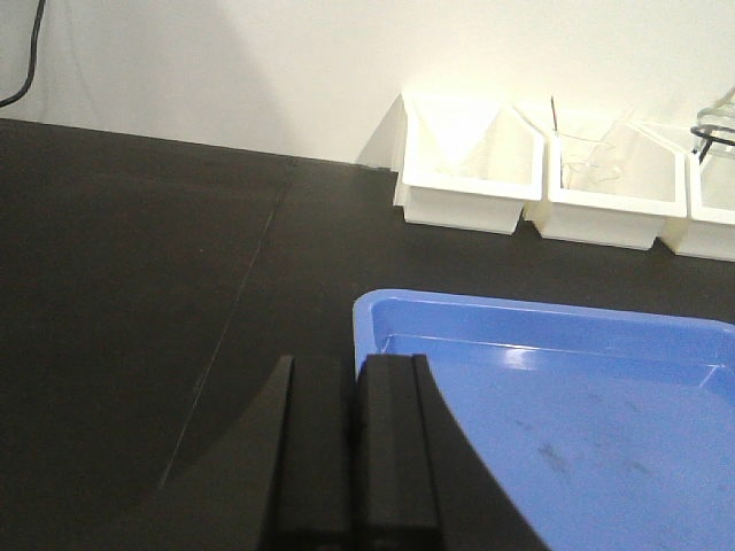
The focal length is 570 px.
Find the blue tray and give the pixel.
<574, 402>
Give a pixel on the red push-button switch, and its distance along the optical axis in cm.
No red push-button switch visible.
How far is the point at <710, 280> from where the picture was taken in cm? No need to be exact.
60
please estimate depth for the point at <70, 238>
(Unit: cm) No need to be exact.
53
